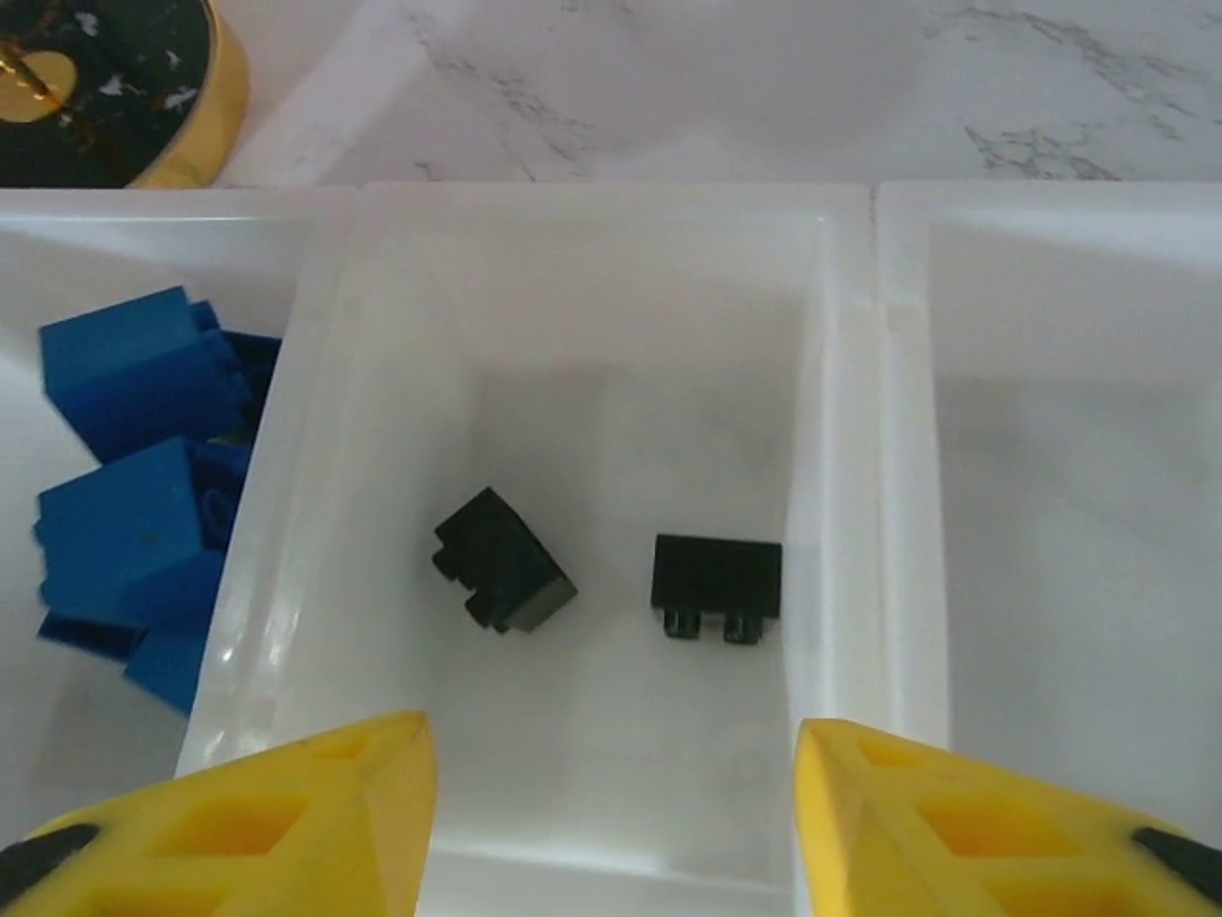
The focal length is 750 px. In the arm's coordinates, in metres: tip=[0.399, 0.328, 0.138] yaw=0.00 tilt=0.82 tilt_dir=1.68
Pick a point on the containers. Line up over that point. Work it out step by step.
Containers: pixel (854, 478)
Spot straight below the gripper: (669, 759)
Offset right in the image ≈ 0.041 m
Offset up in the image ≈ 0.051 m
Image right, in the arm's axes = (cos(yaw), sin(yaw)) = (cos(0.00), sin(0.00)) = (1.000, 0.000)
Image up, in the arm's axes = (-sin(yaw), cos(yaw)) = (0.000, 1.000)
Move = offset right · image right + offset up · image up = 0.041 · (1.000, 0.000) + 0.051 · (0.000, 1.000) = (0.041, 0.051) m
Target = tip + move = (0.399, 0.328) + (0.041, 0.051) = (0.440, 0.379) m
Length of the move = √(0.041² + 0.051²) = 0.065 m
Already lined up (within 0.02 m)? 0.065 ≥ 0.02, so no
